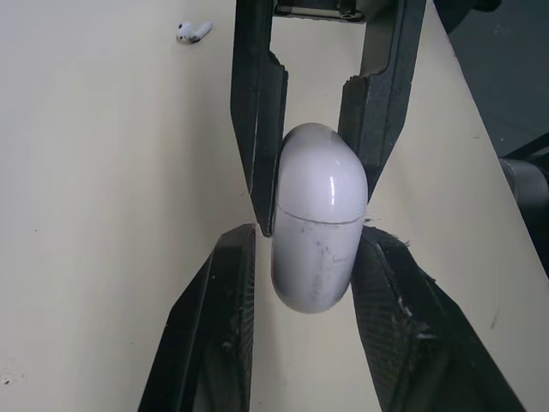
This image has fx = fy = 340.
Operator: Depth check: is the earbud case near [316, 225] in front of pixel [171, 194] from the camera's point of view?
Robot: Yes
